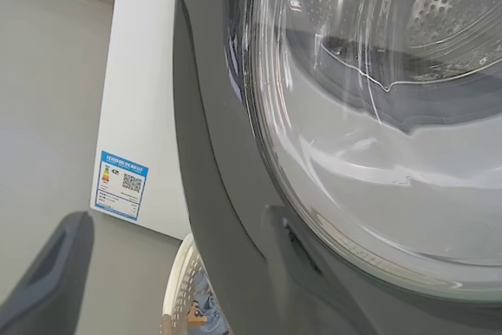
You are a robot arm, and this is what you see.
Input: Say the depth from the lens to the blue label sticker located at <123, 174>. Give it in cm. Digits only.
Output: 55
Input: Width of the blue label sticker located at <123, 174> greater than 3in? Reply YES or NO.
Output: NO
